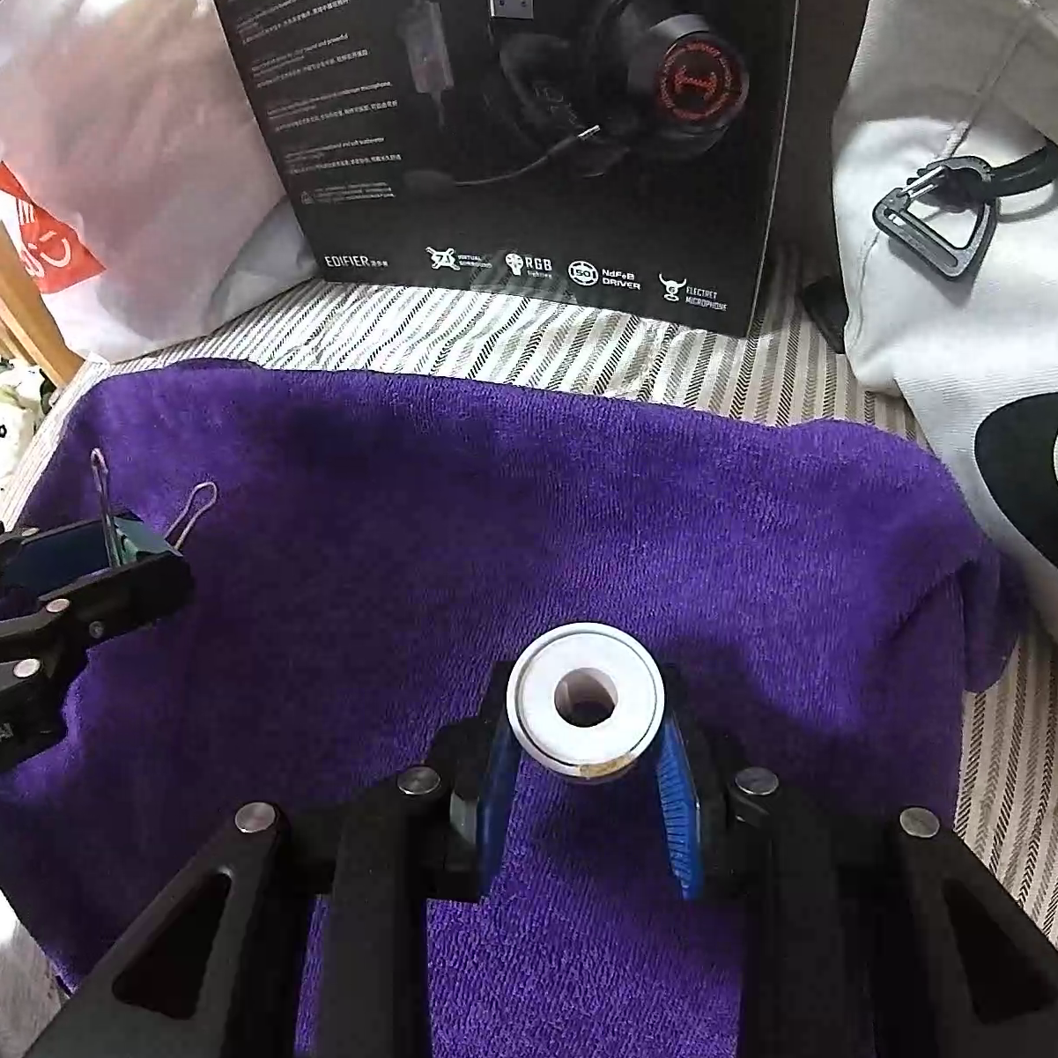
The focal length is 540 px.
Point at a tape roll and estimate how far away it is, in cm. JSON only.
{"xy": [583, 690], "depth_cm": 10.3}
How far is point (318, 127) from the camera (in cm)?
14.7
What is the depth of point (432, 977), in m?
0.09
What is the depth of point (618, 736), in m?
0.09
